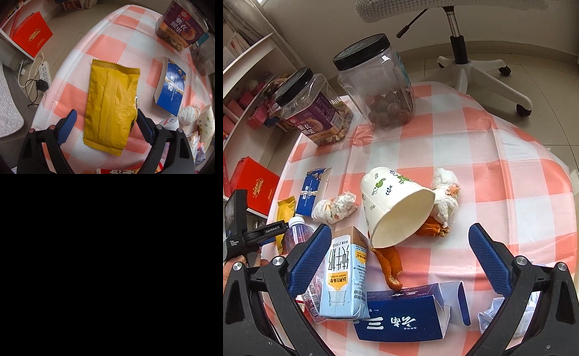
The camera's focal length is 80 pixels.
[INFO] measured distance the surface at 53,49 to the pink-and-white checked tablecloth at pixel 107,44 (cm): 52.1
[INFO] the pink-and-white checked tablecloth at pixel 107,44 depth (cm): 13.6
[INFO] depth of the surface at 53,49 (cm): 44.6
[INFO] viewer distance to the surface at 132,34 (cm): 14.2
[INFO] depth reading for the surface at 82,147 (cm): 10.2
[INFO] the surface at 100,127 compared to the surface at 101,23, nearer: surface at 100,127
